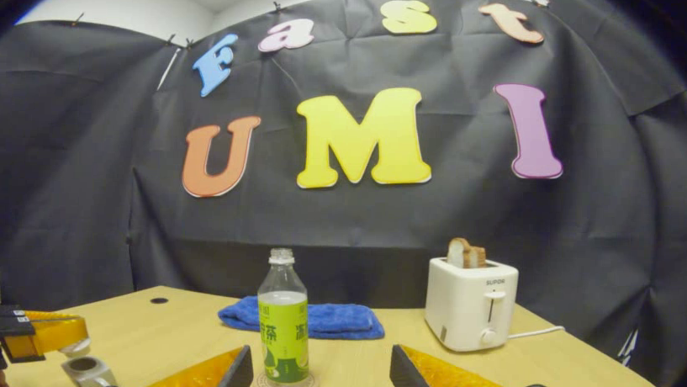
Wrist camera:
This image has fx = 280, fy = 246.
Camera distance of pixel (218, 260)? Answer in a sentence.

Relative to the camera, pixel (218, 260) sits at a depth of 67.8 centimeters.

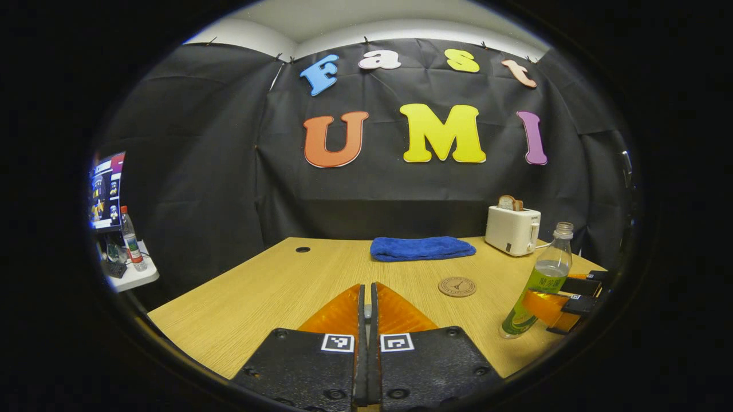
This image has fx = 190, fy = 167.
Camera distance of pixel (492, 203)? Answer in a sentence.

Relative to the camera, pixel (492, 203) sits at a depth of 62.0 centimeters.

